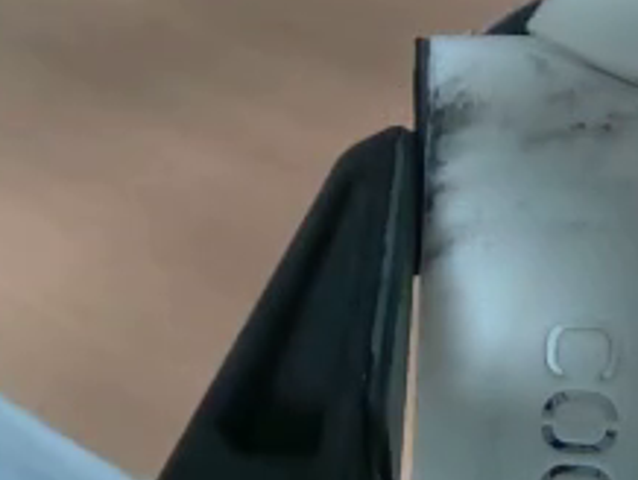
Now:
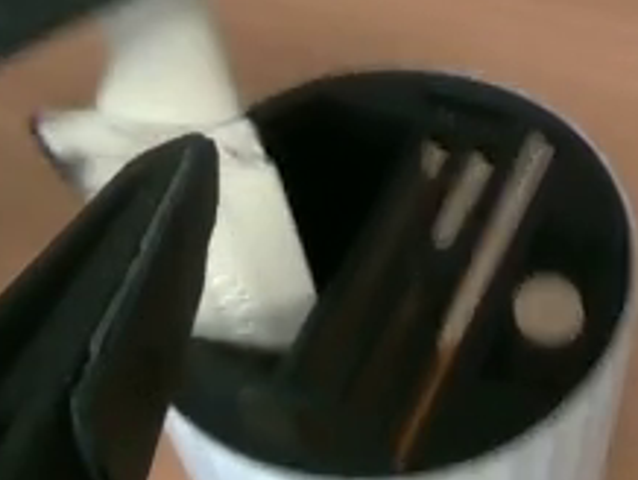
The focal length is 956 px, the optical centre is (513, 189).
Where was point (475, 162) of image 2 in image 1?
out of view
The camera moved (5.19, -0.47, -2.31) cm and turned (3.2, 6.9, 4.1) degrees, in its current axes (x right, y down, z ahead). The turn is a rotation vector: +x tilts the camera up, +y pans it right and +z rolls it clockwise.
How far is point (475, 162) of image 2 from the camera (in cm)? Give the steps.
Same point in image 1: out of view, so can't triangulate
Depth: about 30.3 cm
